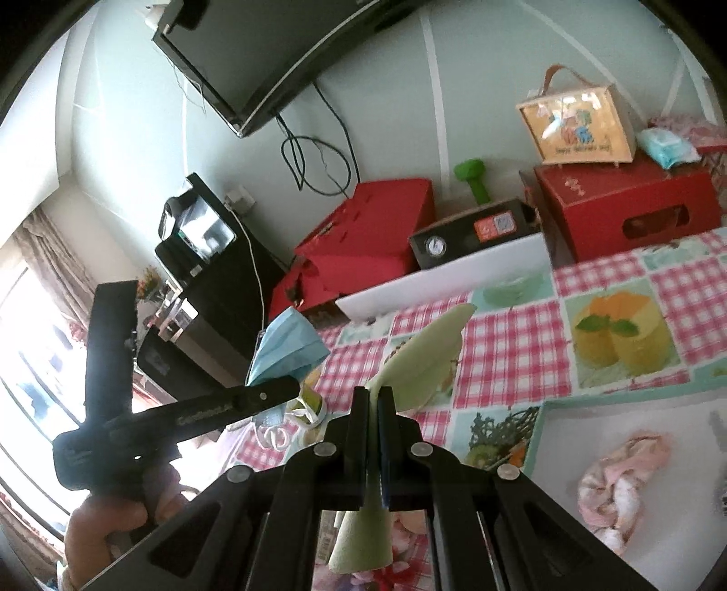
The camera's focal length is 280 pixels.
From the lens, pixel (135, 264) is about 63.7 in away.
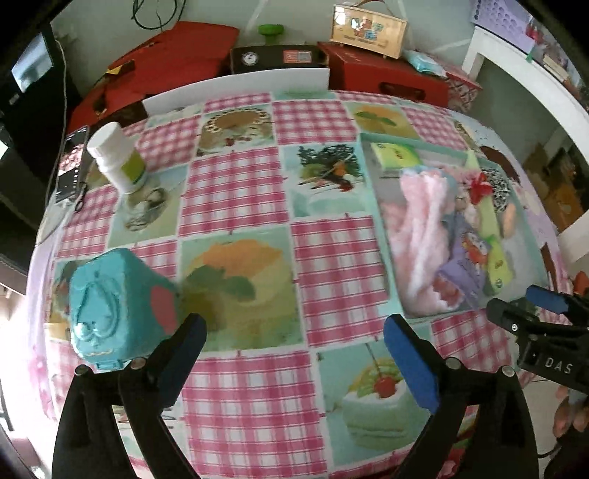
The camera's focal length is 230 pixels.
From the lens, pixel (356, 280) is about 8.0 in away.
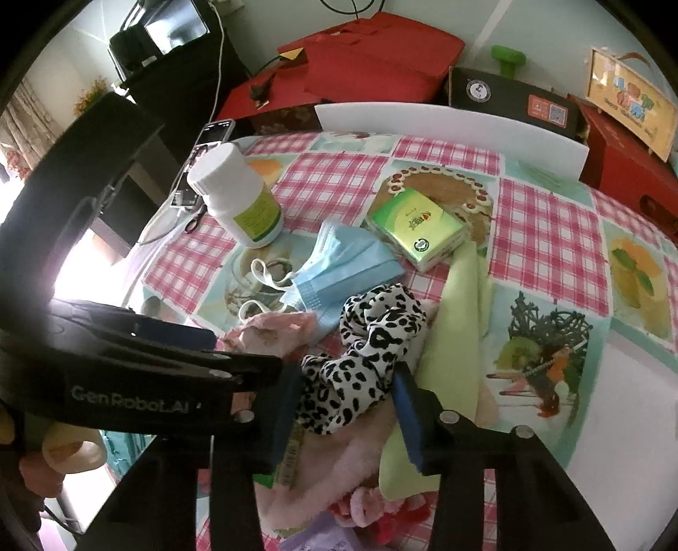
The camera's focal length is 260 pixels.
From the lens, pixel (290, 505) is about 4.2 in away.
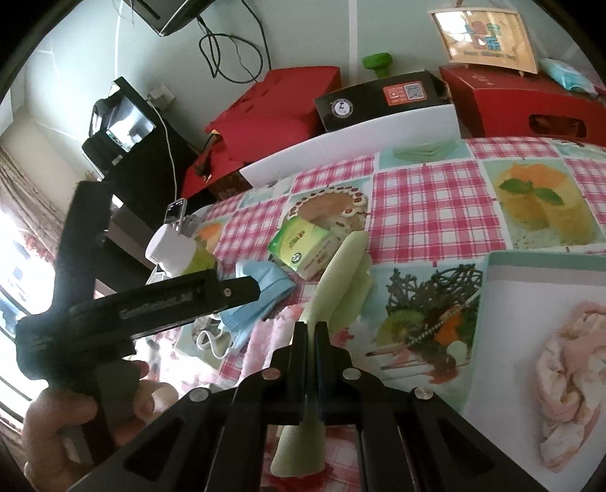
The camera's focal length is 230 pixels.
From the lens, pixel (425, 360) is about 4.8 in away.
